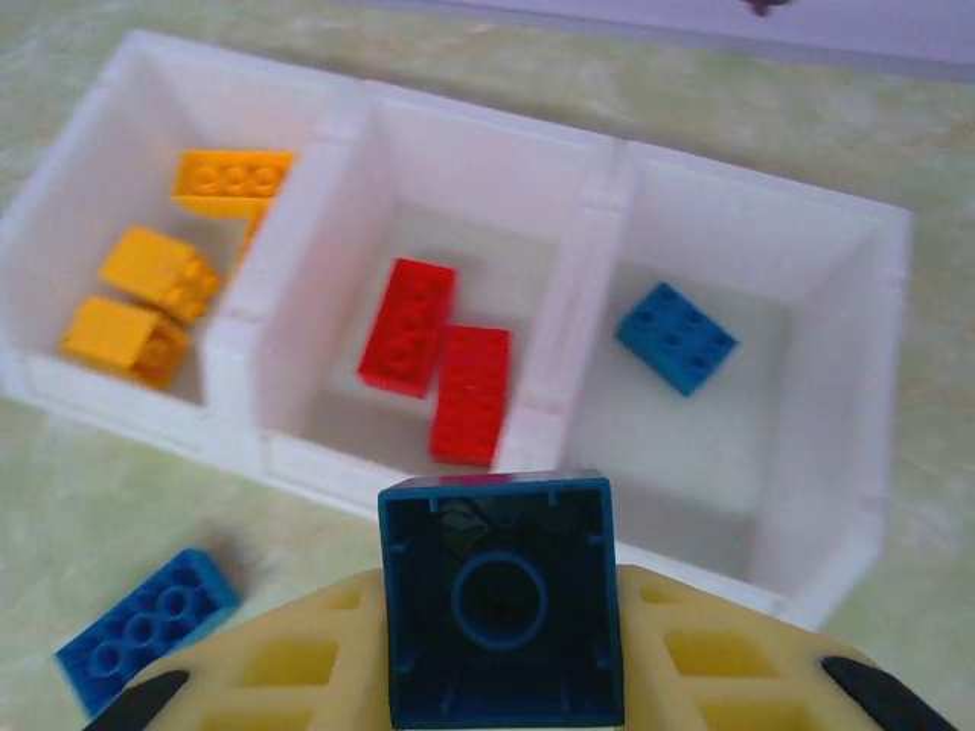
Input: in the photo, does the red lego at (398, 361) have to go down or up to get to the blue lego at (498, 562)?
Output: Down.
Input: Would the gripper, opening to 16 mm, be too small for the red lego at (398, 361)? Write 1 for yes and 0 for no.
Output: 1
Input: Imagine the robot picked up the blue lego at (498, 562) and placed it at the red lego at (398, 361). Would it have moved the object closer to the camera or farther from the camera?
Output: Farther.
